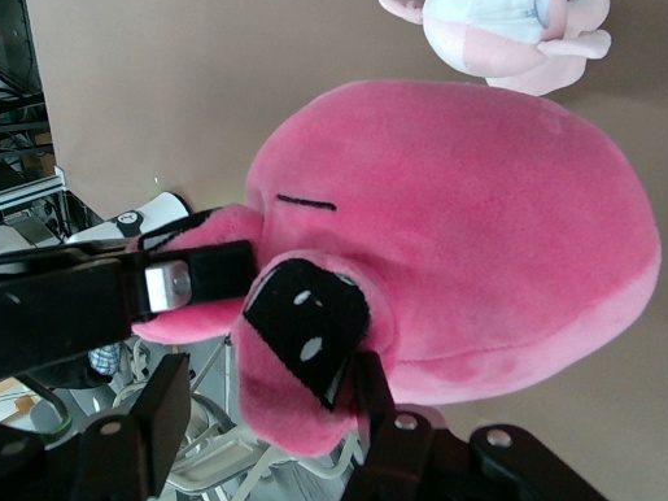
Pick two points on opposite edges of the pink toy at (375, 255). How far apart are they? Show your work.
Physical size ~ 18.5 cm
Opposite edges: (137, 332), (633, 172)
Size in the image = sqrt((633 - 137)**2 + (332 - 172)**2) = 521 px
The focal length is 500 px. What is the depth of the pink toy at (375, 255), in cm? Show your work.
Depth = focal length * physical size / size in the image = 500 * 18.5 / 521 = 17.8 cm
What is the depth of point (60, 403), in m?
0.236
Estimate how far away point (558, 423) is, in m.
0.613
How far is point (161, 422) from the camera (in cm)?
12.9
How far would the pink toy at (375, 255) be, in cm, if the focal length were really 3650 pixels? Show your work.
Depth = focal length * physical size / size in the image = 3650 * 18.5 / 521 = 129.6 cm
